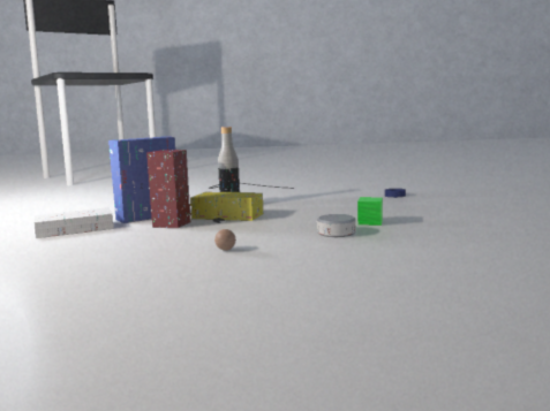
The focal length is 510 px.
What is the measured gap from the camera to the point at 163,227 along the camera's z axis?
1.252m

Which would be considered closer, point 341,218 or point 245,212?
point 341,218

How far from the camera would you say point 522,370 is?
0.541m

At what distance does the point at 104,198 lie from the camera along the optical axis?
173.4cm

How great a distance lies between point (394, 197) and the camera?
60.27 inches

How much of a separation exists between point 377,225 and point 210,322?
23.95 inches

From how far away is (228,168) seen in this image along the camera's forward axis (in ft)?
4.760

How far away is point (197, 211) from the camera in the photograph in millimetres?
1333

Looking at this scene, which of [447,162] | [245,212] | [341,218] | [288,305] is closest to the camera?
[288,305]

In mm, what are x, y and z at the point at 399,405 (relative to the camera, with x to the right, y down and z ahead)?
(115, 185, 486)

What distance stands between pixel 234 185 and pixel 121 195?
1.050ft

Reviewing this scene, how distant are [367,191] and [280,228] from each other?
1.793 feet

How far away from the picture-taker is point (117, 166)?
1.306 m

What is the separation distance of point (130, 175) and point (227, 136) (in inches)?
11.72

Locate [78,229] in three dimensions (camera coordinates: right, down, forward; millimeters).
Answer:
(-471, 58, 1232)

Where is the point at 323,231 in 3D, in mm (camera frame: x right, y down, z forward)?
(104, 57, 1107)

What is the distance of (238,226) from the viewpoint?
124.2 centimetres

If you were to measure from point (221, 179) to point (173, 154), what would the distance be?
10.71 inches

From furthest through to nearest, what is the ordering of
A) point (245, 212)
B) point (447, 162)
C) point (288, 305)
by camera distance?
point (447, 162), point (245, 212), point (288, 305)

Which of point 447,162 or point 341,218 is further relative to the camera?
point 447,162

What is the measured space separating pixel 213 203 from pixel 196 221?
2.53 inches

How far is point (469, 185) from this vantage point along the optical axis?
66.42 inches
